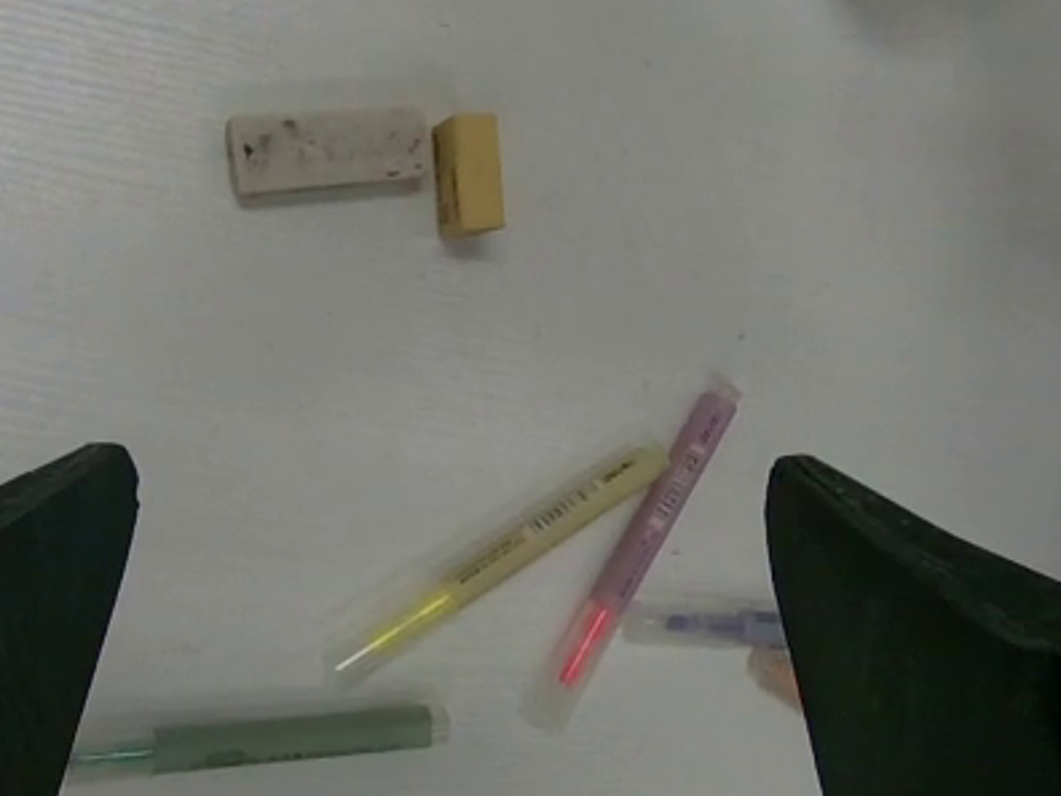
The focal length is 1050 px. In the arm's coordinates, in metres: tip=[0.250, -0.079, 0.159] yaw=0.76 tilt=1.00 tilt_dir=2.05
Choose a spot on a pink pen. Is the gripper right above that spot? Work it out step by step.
Pink pen: at (585, 641)
Where the gripper would land: (245, 441)
Offset right in the image ≈ 0.102 m
Offset up in the image ≈ -0.060 m
Image right, in the arm's axes = (cos(yaw), sin(yaw)) = (cos(0.76), sin(0.76)) = (0.725, 0.689)
Image up, in the arm's axes = (-sin(yaw), cos(yaw)) = (-0.689, 0.725)
Move = offset right × image right + offset up × image up = 0.102 × (0.725, 0.689) + (-0.060) × (-0.689, 0.725) = (0.115, 0.027) m
Goal = tip + move = (0.250, -0.079) + (0.115, 0.027) = (0.365, -0.052) m
Length of the move = √(0.115² + 0.027²) = 0.118 m
Lined up (within 0.02 m)? 0.118 ≥ 0.02, so no
